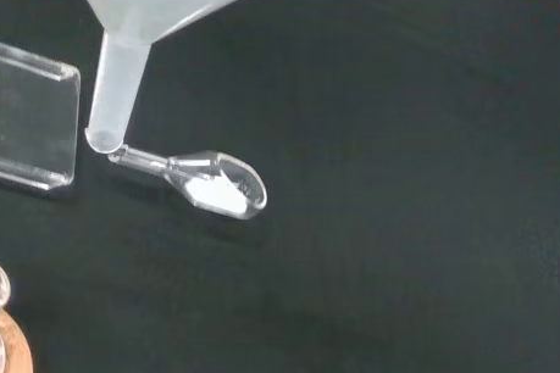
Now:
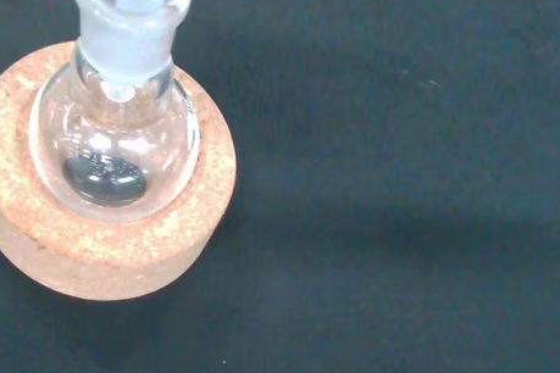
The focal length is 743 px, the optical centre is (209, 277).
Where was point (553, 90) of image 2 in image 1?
[281, 319]
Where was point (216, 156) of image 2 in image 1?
[18, 372]
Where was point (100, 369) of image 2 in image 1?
out of view
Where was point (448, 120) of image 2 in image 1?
[202, 339]
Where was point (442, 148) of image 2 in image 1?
[196, 360]
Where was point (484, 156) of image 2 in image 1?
[227, 367]
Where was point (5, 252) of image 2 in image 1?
out of view
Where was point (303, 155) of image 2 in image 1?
[91, 363]
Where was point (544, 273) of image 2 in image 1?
out of view
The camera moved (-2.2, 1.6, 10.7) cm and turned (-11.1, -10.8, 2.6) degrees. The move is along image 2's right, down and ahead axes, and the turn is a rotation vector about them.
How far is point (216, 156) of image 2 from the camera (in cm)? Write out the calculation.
Match in image 1: (18, 372)
Lens distortion: small
With the camera's turn undone = (18, 372) rotated by (11.1, 10.8, -2.6) degrees = (164, 232)
Parallax in y = 232 - 156 = 76 px
Pixels from centre = 232 - 277 = -45 px
Depth = (focal length × move down - pixels from centre × move ahead) / parallax = (743 × 1.6 - (-45) × 10.7) / 76 = (1188.8 - (-481.5)) / 76 = 1670.3 / 76 = 22.0 cm
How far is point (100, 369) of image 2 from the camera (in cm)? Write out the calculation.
Match in image 1: out of view, so can't triangulate
Estimated depth ≈ 22.6 cm
